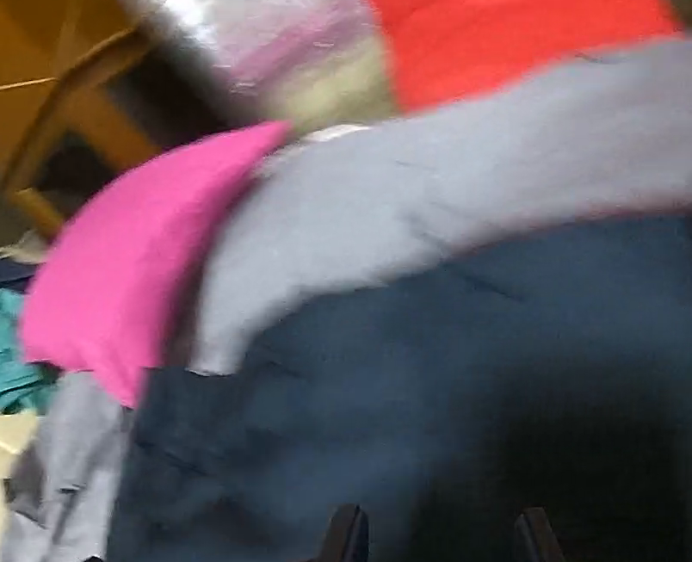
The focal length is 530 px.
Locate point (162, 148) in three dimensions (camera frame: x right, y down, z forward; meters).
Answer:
(-0.325, -0.240, 0.876)

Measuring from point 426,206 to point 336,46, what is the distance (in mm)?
496

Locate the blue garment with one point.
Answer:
[596,376]

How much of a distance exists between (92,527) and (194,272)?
12.65 inches

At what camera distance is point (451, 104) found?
23.94 inches

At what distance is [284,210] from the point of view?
0.585 m

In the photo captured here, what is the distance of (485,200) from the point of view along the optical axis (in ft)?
1.453

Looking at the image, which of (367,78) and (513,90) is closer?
(513,90)

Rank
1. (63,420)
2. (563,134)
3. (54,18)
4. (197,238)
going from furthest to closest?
1. (54,18)
2. (63,420)
3. (197,238)
4. (563,134)

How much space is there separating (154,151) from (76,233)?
26.6cm

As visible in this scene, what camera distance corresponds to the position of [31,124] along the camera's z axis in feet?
2.848

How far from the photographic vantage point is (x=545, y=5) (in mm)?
560

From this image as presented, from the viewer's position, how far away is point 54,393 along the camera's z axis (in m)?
0.729

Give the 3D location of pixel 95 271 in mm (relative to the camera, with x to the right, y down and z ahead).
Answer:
(-289, -21, 566)

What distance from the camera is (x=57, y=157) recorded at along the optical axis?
0.928 m

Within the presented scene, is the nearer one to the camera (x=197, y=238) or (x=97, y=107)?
(x=197, y=238)

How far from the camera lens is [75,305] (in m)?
0.566

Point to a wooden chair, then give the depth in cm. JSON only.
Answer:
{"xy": [72, 85], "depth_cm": 79.2}

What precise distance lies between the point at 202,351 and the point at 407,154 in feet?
0.999
